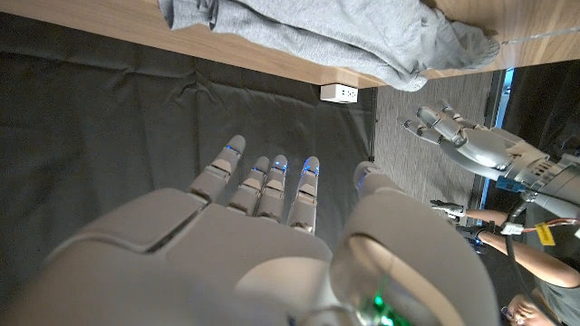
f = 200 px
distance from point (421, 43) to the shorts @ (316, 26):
17.0 cm.
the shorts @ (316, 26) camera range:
27.4 cm.
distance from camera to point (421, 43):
30.8 cm.
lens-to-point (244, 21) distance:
25.2 cm.
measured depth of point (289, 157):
63.9 cm.
